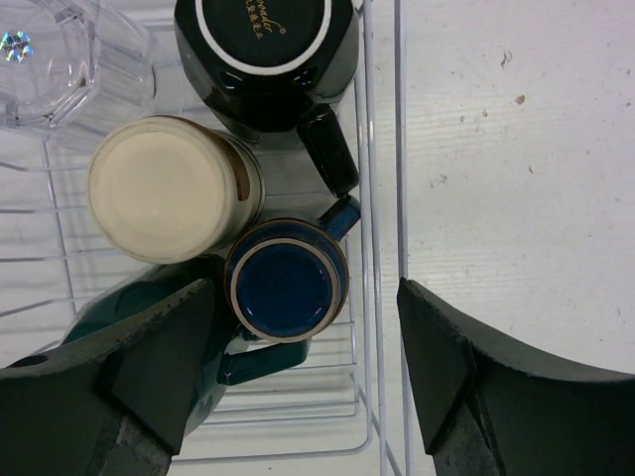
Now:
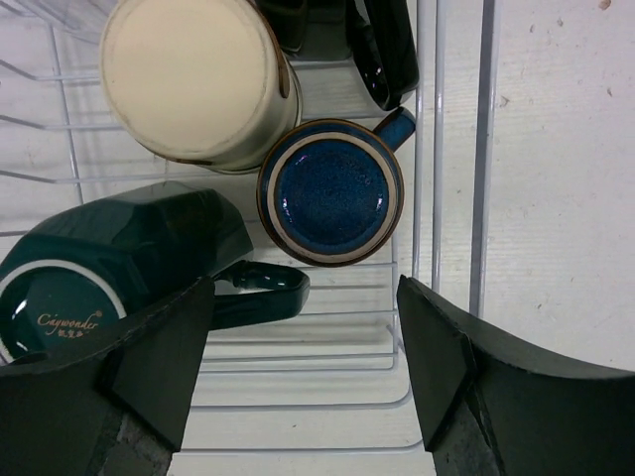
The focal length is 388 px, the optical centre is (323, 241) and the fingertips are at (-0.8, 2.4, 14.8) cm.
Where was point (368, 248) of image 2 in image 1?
[317, 331]
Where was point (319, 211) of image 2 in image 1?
[275, 302]
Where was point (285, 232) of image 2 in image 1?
[247, 321]
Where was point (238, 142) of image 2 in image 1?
[204, 249]
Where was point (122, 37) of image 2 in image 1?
[105, 169]
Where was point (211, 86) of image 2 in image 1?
[180, 207]
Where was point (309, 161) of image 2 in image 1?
[264, 261]
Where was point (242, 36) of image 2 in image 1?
[205, 167]
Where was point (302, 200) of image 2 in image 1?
[260, 294]
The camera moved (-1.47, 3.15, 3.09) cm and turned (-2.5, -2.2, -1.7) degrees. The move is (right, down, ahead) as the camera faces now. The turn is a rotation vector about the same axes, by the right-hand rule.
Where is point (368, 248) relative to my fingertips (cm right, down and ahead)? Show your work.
Match in image 1: (317, 331)
Lens distortion: small
Corrected for the turn = (317, 331) rotated by (2.5, 2.2, 1.7) degrees = (329, 313)
Shift in y = 313 − 248 = 65 px
Pixels from centre = 313 − 241 = 72 px
Depth = (focal length × move down − pixels from centre × move ahead) / shift = (388 × 3.15 − 72 × 3.09) / 65 = (1222.2 − 222.48) / 65 = 999.72 / 65 = 15.4 cm
Right of the camera = (x − centre x) × depth / focal length = (368 − 323) × 15.4 / 388 = 1.8 cm
Down from the camera = (y − centre y) × depth / focal length = (248 − 241) × 15.4 / 388 = 0.3 cm
Offset = (right, down, depth) − fingertips = (1.8, 0.3, 15.4) − (-0.8, 2.4, 14.8) = (2.6, -2.1, 0.6) cm
Between the fingers? no
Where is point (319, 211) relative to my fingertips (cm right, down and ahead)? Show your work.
Match in image 1: (275, 302)
Lens distortion: small
Corrected for the turn = (275, 302) rotated by (2.5, 2.2, 1.7) degrees = (289, 283)
Shift in y = 283 − 211 = 72 px
Pixels from centre = 283 − 241 = 42 px
Depth = (focal length × move down − pixels from centre × move ahead) / shift = (388 × 3.15 − 42 × 3.09) / 72 = (1222.2 − 129.78) / 72 = 1092.42 / 72 = 15.2 cm
Right of the camera = (x − centre x) × depth / focal length = (319 − 323) × 15.2 / 388 = -0.2 cm
Down from the camera = (y − centre y) × depth / focal length = (211 − 241) × 15.2 / 388 = -1.2 cm
Offset = (right, down, depth) − fingertips = (-0.2, -1.2, 15.2) − (-0.8, 2.4, 14.8) = (0.6, -3.6, 0.4) cm
Between the fingers? no
